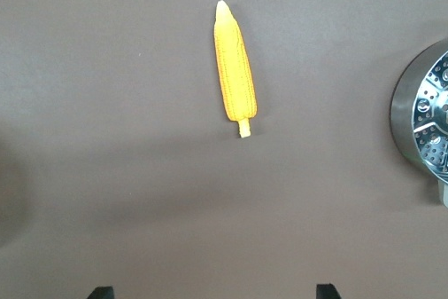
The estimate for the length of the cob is 20.9 centimeters.
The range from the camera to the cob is 52.4 centimeters.
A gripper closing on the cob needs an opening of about 4.8 centimeters.
